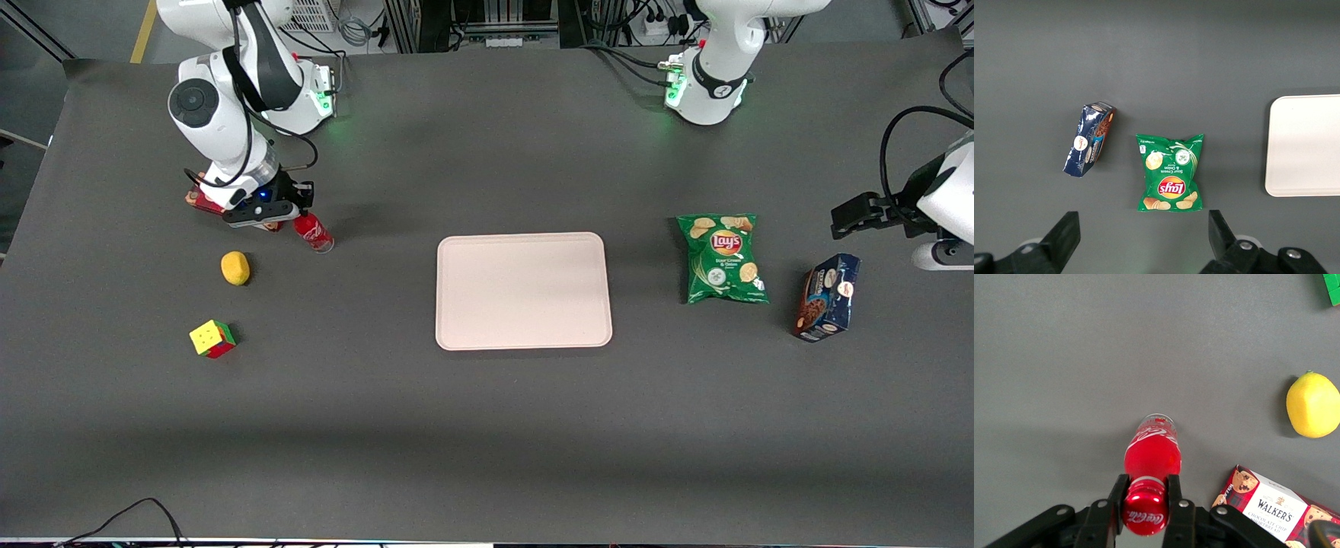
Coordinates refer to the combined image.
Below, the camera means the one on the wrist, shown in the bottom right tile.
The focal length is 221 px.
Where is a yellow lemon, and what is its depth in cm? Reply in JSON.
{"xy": [1312, 404], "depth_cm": 25.6}
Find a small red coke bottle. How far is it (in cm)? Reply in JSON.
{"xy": [1150, 456], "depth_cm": 17.3}
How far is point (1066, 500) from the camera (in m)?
0.317
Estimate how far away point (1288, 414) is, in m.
0.293
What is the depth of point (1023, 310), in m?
0.273
